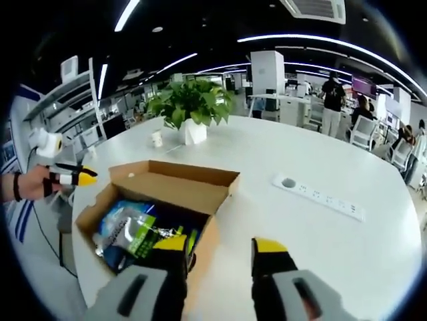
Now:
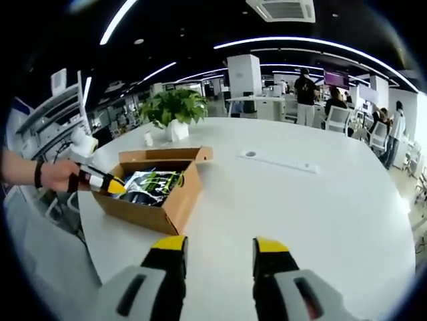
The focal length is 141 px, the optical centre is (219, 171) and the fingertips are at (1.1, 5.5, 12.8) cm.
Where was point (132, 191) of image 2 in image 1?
[119, 247]
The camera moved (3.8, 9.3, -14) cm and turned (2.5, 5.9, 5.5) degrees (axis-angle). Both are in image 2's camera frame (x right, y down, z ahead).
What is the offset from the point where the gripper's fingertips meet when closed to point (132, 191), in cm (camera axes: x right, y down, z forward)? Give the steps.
Same point in image 1: (119, 247)
Lens distortion: too large to triangulate
Estimated depth ≈ 27.2 cm
Right of the camera ≈ -19.6 cm
Down from the camera ≈ 4.6 cm
Offset = (right, down, depth) - fingertips = (-19.6, 4.6, 27.2) - (1.1, 5.5, 12.8) = (-20.7, -0.9, 14.4) cm
If I closed now, would that point be between the fingertips? no
